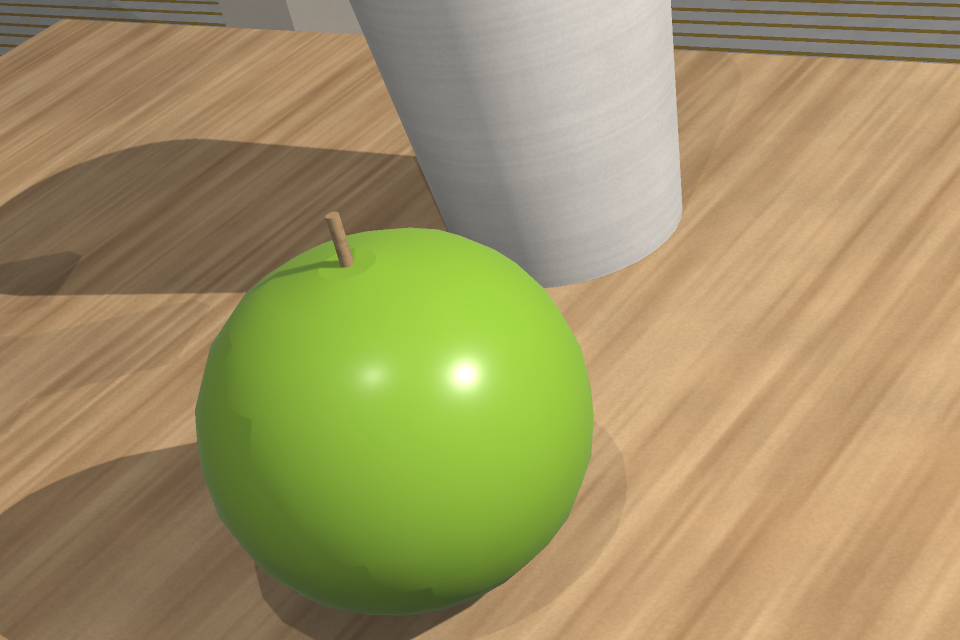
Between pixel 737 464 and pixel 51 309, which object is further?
pixel 51 309

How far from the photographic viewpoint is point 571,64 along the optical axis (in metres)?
0.404

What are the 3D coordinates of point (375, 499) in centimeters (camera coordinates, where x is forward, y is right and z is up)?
(30.6, -1.8, -3.1)

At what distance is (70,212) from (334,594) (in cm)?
26.1

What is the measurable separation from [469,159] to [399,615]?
0.129 m

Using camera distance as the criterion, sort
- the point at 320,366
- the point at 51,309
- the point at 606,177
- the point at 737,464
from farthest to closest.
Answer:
the point at 51,309, the point at 606,177, the point at 737,464, the point at 320,366

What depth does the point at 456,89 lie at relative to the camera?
0.409 m

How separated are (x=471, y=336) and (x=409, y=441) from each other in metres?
0.022

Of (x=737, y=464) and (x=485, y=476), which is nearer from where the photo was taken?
(x=485, y=476)

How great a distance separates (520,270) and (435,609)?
64 mm

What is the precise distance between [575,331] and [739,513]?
85mm

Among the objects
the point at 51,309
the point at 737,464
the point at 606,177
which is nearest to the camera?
the point at 737,464

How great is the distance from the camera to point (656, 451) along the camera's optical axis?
372 millimetres

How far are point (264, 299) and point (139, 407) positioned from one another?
12.3cm

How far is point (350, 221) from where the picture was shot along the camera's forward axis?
498 millimetres

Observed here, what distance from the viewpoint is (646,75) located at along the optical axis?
16.49 inches

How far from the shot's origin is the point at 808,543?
0.336 meters

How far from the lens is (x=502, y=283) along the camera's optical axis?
0.323 m

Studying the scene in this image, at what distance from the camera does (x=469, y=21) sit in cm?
39.6

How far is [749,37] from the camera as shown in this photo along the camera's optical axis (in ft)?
8.486

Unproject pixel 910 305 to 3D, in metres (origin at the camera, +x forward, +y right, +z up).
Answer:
(0.397, 0.095, 0.003)

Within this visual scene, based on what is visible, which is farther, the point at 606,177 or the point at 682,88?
the point at 682,88

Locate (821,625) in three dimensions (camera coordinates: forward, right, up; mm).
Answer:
(316, 60, -54)
